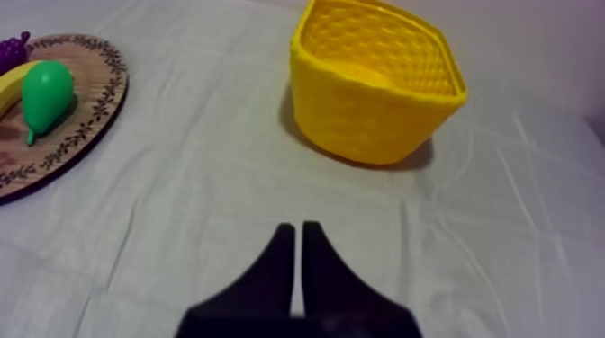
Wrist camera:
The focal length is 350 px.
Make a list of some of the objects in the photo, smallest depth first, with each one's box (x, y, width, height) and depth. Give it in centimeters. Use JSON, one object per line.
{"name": "green toy pear", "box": [22, 61, 52, 85], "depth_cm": 27.8}
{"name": "yellow basket", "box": [290, 0, 177, 165], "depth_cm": 31.7}
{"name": "round wooden tray", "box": [0, 34, 128, 170], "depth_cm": 36.6}

